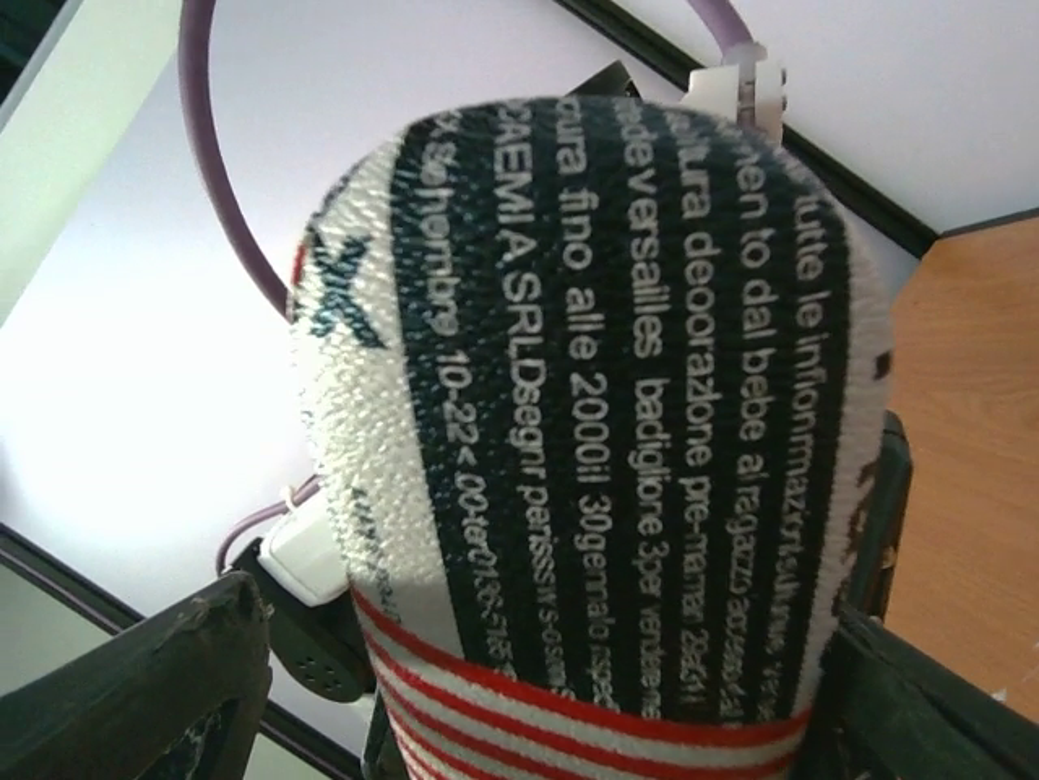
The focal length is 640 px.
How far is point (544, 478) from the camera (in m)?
0.060
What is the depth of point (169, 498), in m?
0.836
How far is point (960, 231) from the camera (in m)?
0.736
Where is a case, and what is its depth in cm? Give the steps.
Location: (603, 407)
Endpoints: (310, 437), (880, 437)
Size in the image = 880 - 310 = 570 px
Physical size: about 5.5 cm
Distance from the camera = focal length * physical size / size in the image = 640 * 5.5 / 570 = 6.2 cm
